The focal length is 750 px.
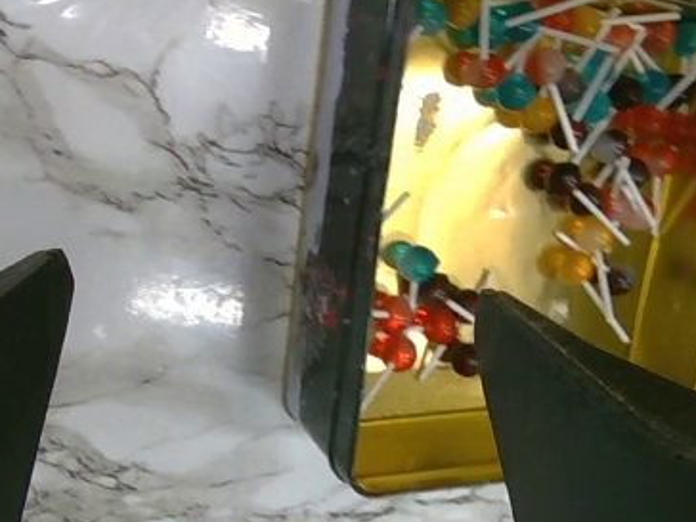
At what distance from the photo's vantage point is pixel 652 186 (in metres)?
0.33

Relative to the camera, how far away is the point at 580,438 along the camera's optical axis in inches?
4.02

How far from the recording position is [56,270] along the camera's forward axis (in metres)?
0.15

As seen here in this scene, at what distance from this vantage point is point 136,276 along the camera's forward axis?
24.7cm

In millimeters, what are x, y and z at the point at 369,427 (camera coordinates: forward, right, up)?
(299, 8, -65)

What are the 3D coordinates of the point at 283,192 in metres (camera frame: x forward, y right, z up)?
(0.262, -0.023, 0.024)

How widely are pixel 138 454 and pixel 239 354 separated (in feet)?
0.16

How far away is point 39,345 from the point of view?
0.14 meters

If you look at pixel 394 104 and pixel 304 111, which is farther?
pixel 304 111

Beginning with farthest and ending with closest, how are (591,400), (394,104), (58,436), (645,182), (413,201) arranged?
(645,182) → (413,201) → (58,436) → (394,104) → (591,400)

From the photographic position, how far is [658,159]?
12.39 inches

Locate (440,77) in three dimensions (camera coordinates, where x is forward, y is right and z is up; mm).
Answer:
(272, 34, 67)

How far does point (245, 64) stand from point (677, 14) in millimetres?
166

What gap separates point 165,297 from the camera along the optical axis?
0.25 metres

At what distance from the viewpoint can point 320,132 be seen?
0.26 m

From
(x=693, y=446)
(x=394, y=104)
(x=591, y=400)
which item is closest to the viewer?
(x=693, y=446)

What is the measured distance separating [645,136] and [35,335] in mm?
262

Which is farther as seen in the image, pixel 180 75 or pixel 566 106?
pixel 566 106

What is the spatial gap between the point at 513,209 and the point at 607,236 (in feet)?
0.14

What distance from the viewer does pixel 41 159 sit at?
22.3 cm

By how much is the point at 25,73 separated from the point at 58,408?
0.11 metres

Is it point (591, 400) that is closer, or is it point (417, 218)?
point (591, 400)

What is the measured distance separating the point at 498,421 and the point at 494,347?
13 mm
